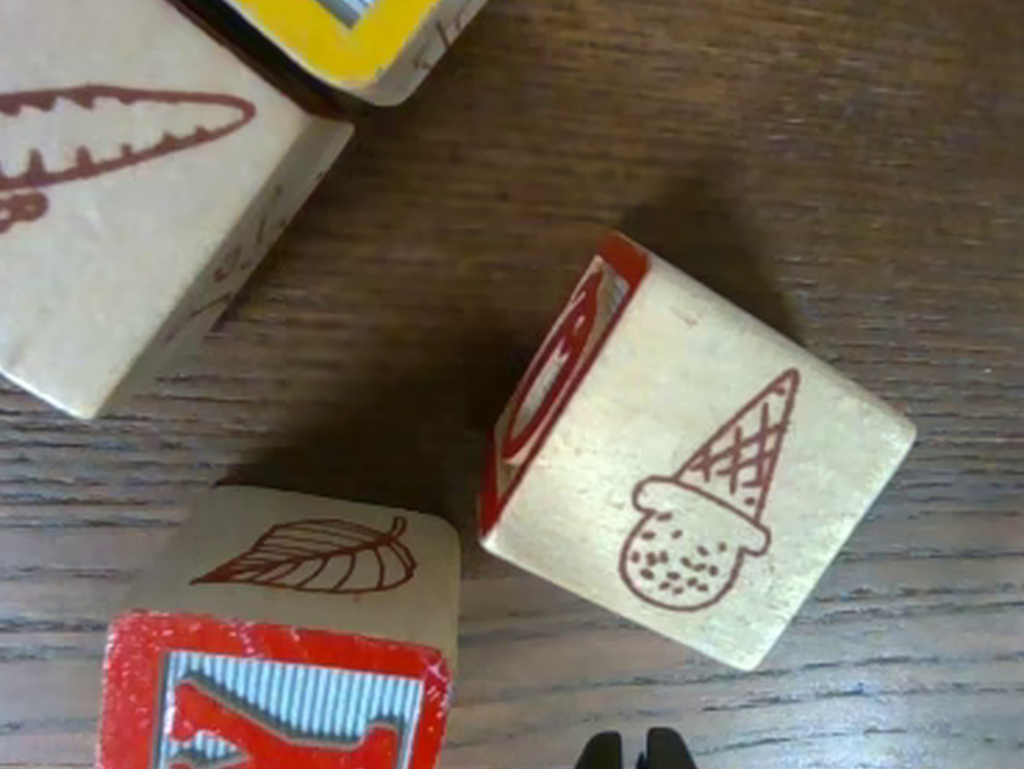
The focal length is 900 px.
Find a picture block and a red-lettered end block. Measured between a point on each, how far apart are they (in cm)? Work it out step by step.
Picture block: pixel (692, 459), depth ≈ 8.1 cm
Red-lettered end block: pixel (273, 720), depth ≈ 8.1 cm
Offset across the image ≈ 4.5 cm
Depth offset = 8.1 - 8.1 = 0.0 cm
Total distance = sqrt(offset across the image^2 + depth offset^2) = sqrt(4.5^2 + 0.0^2) = 4.5 cm
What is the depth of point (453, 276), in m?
0.10
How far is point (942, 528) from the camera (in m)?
0.12
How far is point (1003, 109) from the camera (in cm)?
10.6
